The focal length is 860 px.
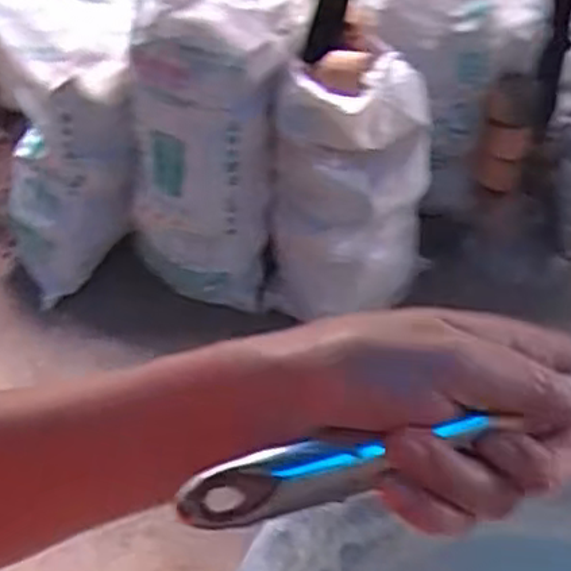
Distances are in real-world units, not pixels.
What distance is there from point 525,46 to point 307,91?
1.811 feet

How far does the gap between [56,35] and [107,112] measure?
0.602ft

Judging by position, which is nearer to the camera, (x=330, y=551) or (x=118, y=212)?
(x=330, y=551)

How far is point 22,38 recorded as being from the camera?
170.1 cm

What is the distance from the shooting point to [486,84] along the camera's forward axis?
1907mm

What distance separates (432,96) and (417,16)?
190 millimetres

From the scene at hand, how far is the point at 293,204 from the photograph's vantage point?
1808 mm

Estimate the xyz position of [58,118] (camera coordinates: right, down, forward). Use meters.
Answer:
(-0.487, -0.359, 1.817)

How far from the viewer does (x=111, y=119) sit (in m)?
1.770

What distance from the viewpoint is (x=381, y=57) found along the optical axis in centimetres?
162.4

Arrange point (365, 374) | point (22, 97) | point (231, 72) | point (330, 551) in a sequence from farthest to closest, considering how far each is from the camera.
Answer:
1. point (22, 97)
2. point (231, 72)
3. point (330, 551)
4. point (365, 374)

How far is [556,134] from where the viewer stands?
220.0 cm

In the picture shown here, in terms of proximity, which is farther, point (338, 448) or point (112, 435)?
point (112, 435)

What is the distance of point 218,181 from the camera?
1773 millimetres

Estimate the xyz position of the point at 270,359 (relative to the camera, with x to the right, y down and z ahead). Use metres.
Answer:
(-0.005, 0.026, 0.305)

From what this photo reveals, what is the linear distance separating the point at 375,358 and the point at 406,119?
1371mm

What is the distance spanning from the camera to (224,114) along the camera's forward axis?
1.684 m

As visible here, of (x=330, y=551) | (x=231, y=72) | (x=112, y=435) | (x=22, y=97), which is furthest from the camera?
(x=22, y=97)

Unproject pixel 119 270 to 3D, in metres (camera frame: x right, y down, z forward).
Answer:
(-0.387, -0.034, 1.992)

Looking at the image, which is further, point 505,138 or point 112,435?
point 505,138

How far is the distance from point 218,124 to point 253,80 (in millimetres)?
121

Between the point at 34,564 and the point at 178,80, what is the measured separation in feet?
3.118

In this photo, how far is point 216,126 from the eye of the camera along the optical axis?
1.695m
